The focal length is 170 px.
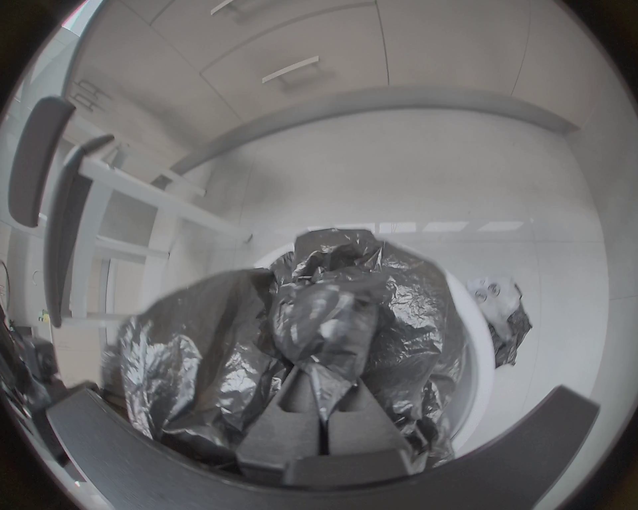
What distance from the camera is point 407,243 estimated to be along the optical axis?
33.2 centimetres

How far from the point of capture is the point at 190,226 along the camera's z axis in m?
0.601

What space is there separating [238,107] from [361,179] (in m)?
0.435

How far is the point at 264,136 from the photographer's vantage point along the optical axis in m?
0.569

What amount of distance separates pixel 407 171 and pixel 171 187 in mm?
1166

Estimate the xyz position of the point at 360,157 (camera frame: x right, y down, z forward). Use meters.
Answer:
(0.109, -0.257, 0.411)

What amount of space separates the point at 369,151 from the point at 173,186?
1057mm

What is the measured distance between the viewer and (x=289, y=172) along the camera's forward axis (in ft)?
1.557

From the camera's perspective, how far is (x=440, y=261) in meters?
0.301

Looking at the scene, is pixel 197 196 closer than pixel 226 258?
No

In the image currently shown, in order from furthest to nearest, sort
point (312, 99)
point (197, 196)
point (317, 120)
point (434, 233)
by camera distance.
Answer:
point (197, 196) > point (317, 120) > point (312, 99) > point (434, 233)

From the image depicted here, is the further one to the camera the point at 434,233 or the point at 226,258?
the point at 226,258

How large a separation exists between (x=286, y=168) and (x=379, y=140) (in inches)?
10.98

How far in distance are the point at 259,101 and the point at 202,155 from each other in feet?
1.403

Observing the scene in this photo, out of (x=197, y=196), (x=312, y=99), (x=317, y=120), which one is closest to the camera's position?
(x=312, y=99)

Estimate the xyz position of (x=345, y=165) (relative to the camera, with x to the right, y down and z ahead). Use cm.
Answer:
(7.1, -23.6, 41.9)

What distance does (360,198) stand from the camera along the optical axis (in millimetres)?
385

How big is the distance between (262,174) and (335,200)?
11.11 inches

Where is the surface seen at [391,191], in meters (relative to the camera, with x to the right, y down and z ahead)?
(0.167, -0.145, 0.364)

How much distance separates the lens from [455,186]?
315mm

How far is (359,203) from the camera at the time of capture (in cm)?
38.4

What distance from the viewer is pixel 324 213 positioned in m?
0.407

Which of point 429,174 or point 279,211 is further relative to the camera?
point 279,211
